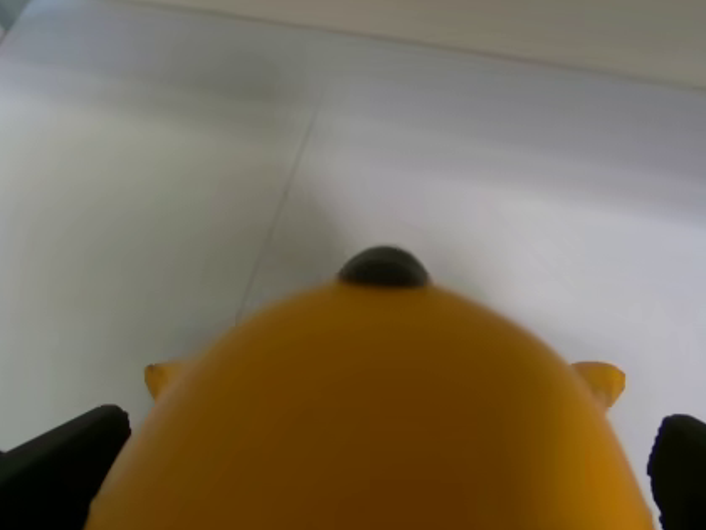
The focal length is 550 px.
- Estimate how far from the lens the spot at pixel (68, 74) is. Measure in cm.
- 24.3 centimetres.
- Roughly how far is the spot at pixel (227, 27) from the spot at pixel (636, 271) in the actual scene (cm)?
- 19.6 centimetres.
- checking depth order, the spot at pixel (74, 360) or the spot at pixel (209, 86) nearer the camera?
- The spot at pixel (74, 360).
- Which of the spot at pixel (133, 244) and the spot at pixel (227, 27) is at the greater distance from the camera?
- The spot at pixel (227, 27).
- Please report the distance between the lens and the spot at pixel (584, 339). Measure in cm.
- 17.0 centimetres.
- The spot at pixel (133, 244) and the spot at pixel (74, 360): distance (cm)?
- 4.6 centimetres.
